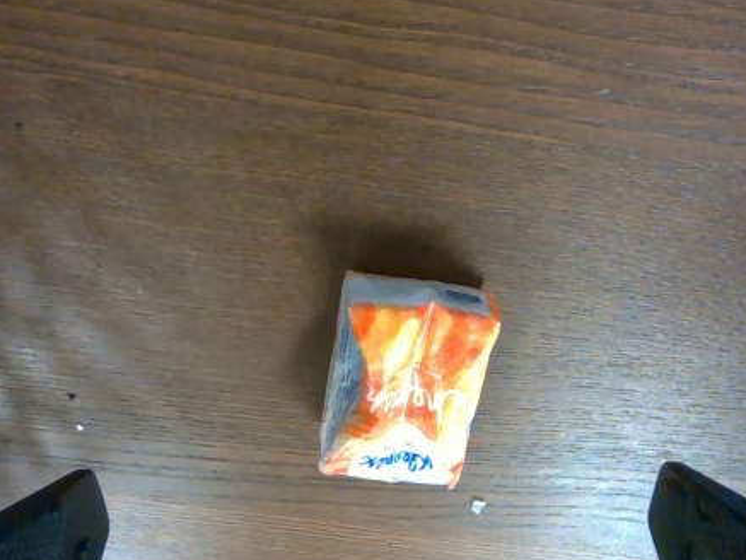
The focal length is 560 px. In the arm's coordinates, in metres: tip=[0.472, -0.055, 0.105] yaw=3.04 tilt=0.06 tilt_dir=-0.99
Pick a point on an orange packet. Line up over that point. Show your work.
Orange packet: pixel (417, 333)
Going straight down, the gripper lands at: (390, 299)
Gap right in the image ≈ 0.009 m
Gap up in the image ≈ -0.010 m
Image right, in the arm's axes = (cos(yaw), sin(yaw)) = (cos(3.04), sin(3.04)) = (-0.995, 0.101)
Image up, in the arm's axes = (-sin(yaw), cos(yaw)) = (-0.101, -0.995)
Move = gap right × image right + gap up × image up = 0.009 × (-0.995, 0.101) + (-0.010) × (-0.101, -0.995) = (-0.008, 0.011) m
New position = tip + move = (0.472, -0.055) + (-0.008, 0.011) = (0.464, -0.044) m
Length of the move = √((-0.008)² + 0.011²) = 0.014 m
Lined up before the move (within 0.02 m)? 0.014 < 0.02, so yes
